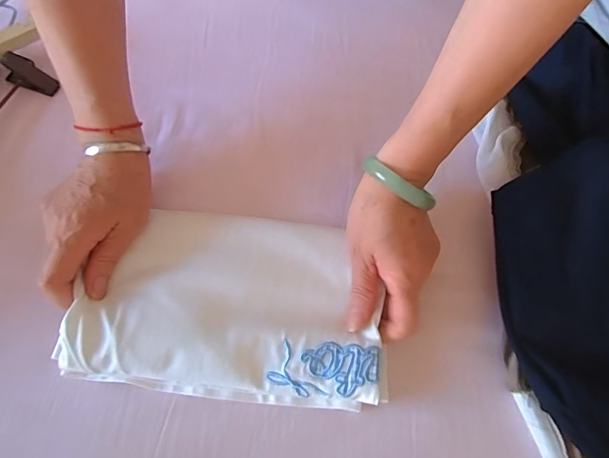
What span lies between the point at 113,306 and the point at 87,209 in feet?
0.243

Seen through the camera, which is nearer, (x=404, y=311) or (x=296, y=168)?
(x=404, y=311)

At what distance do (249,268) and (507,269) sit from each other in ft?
0.680

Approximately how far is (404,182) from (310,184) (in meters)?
0.108

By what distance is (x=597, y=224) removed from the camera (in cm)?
30.6

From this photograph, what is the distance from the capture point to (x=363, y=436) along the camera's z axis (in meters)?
0.298

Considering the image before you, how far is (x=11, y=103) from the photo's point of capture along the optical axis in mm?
396

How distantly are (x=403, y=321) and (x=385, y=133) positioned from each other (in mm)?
201

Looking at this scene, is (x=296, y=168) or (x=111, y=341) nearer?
(x=111, y=341)

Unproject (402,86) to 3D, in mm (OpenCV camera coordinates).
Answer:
(105, -153, 430)

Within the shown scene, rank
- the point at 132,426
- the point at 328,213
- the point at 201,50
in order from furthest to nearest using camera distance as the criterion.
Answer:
1. the point at 201,50
2. the point at 328,213
3. the point at 132,426

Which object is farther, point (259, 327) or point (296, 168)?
point (296, 168)

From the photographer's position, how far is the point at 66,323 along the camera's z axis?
286mm

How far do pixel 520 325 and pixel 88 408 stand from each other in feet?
1.090

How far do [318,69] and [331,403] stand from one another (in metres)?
0.336

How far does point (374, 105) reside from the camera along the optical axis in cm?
42.2

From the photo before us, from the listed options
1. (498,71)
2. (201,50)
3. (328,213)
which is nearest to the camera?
(498,71)

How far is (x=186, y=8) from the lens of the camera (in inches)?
18.60

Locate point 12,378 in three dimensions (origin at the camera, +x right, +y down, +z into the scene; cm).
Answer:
(-22.1, 11.3, 30.3)

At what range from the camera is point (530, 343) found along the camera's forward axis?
30.1cm

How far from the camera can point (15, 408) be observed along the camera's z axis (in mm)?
295

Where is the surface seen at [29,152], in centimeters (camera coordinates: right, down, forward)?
(-26.2, -7.3, 38.2)

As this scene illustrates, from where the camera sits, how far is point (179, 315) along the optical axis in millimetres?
298
